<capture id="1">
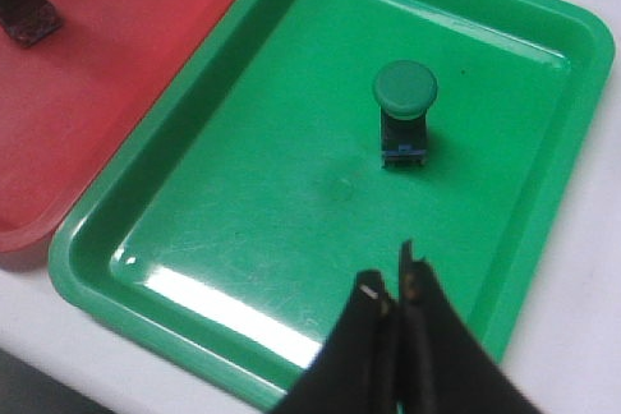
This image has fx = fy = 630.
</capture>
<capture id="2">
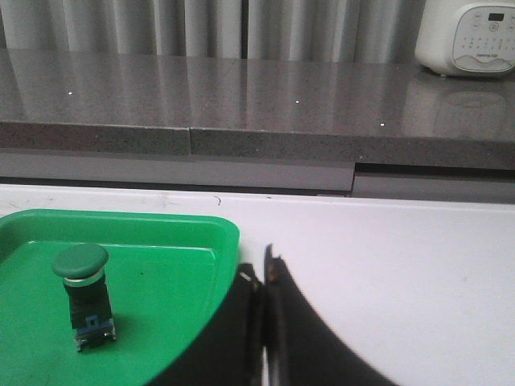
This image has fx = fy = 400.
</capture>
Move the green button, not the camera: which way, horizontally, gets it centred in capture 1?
left

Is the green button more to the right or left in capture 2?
left

